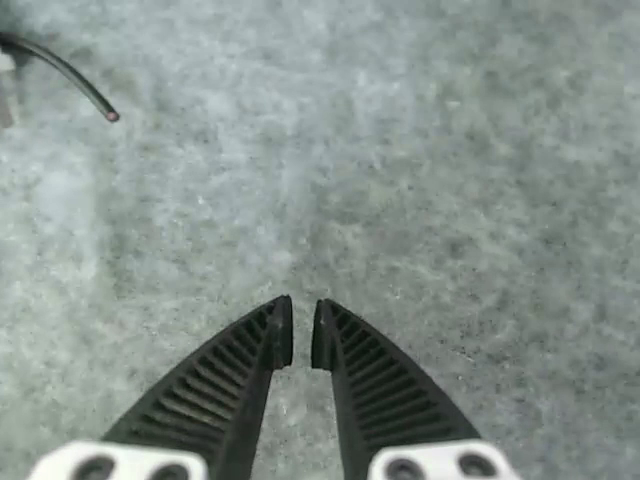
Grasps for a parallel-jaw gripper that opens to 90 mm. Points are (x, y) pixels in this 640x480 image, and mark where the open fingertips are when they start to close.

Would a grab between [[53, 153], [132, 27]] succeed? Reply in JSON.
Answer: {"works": true}

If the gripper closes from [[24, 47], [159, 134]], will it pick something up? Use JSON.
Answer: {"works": false, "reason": "slips"}

